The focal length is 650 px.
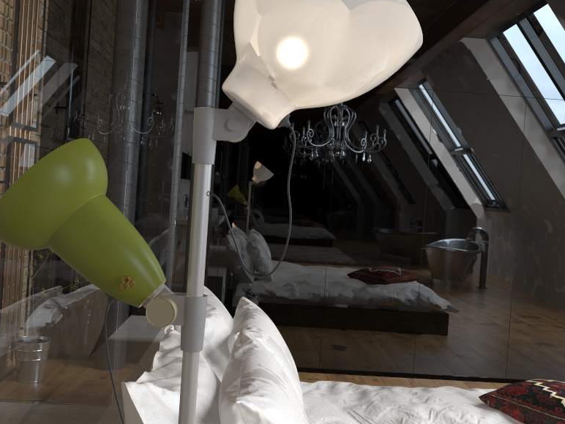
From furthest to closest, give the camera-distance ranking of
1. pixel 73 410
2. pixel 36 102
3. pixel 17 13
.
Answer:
pixel 73 410, pixel 36 102, pixel 17 13

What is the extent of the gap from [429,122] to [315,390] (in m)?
2.41

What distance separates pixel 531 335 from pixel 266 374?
135 inches

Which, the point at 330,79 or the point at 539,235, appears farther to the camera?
the point at 539,235

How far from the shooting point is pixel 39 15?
122 centimetres

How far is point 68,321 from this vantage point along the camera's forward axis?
1565 millimetres

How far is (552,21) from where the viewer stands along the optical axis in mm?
4509

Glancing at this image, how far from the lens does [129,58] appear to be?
6.77 ft

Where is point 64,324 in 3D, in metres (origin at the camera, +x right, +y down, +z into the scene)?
(-0.51, 0.26, 1.53)

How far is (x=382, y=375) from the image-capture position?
4.54m

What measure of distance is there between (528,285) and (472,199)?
724mm

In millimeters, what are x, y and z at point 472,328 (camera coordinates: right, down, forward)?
(1335, 817, 4559)

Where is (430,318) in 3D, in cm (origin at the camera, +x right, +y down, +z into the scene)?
(104, 74, 454)

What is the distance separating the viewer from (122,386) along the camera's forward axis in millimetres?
1300

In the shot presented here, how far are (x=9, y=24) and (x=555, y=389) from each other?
2338 millimetres

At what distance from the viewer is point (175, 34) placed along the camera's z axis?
3.06m

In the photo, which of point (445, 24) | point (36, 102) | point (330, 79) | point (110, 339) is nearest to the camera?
point (330, 79)

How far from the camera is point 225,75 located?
4428mm

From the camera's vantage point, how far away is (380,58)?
813mm

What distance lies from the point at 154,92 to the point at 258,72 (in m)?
1.83

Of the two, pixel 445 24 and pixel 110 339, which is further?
pixel 445 24

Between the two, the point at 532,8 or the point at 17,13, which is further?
the point at 532,8

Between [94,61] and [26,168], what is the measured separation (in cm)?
52
